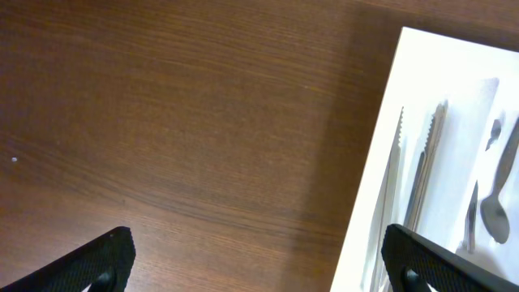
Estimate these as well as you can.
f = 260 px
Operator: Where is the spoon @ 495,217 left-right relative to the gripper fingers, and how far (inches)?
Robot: Right: 9.5 inches
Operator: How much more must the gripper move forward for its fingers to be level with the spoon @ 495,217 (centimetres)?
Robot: Roughly 13.9 centimetres
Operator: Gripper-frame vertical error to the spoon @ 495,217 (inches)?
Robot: Down: 4.4 inches
